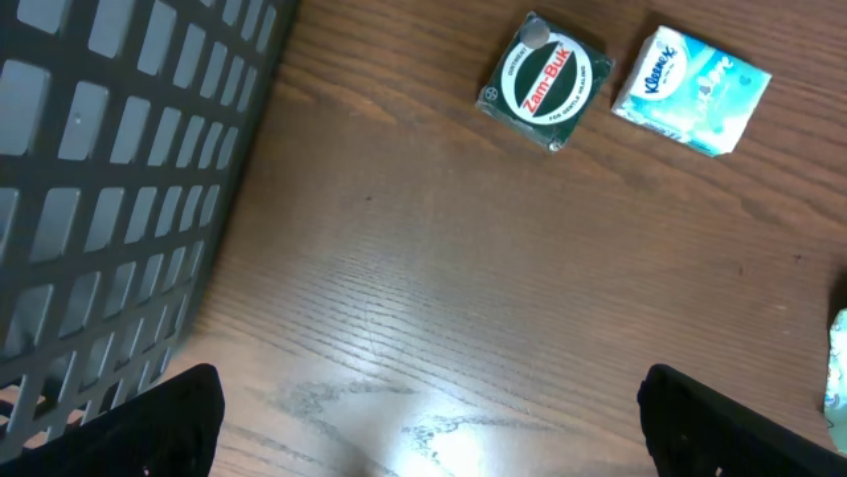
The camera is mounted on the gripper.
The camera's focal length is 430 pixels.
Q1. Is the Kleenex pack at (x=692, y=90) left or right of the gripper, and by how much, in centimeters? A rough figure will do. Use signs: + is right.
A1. 16

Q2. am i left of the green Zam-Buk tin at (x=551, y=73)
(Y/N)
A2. Y.

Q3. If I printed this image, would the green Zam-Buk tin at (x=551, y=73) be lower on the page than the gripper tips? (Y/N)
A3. N.

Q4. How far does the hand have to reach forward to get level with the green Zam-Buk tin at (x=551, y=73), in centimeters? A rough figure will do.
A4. 21

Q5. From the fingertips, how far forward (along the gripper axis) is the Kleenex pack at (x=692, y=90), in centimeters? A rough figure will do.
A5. 20

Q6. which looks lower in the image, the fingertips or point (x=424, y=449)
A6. Point (x=424, y=449).

